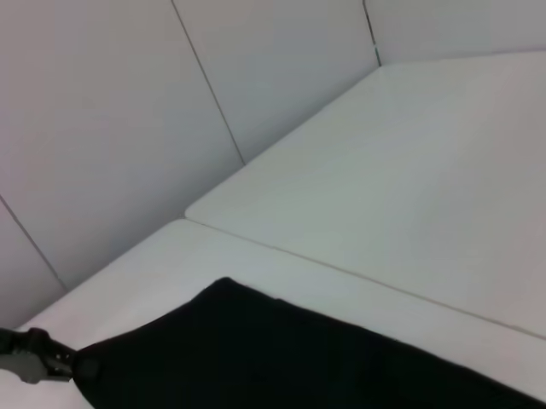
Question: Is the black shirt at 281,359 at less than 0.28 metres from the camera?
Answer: No.

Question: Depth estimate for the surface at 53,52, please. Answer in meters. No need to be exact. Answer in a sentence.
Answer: The surface at 53,52 has a depth from the camera of 0.79 metres.

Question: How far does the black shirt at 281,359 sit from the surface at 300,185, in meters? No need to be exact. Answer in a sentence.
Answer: A straight line from the surface at 300,185 to the black shirt at 281,359 would be 0.37 metres long.

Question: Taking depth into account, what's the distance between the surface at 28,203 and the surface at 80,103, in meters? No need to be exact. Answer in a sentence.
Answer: The 3D distance between the surface at 28,203 and the surface at 80,103 comes to 0.18 metres.

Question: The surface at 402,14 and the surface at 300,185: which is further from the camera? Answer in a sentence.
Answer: Comparing the surface at 300,185 and the surface at 402,14, the more distant object is the surface at 402,14.

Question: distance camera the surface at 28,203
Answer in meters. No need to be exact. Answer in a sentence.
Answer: The estimated depth of the surface at 28,203 from the camera is 0.82 metres.

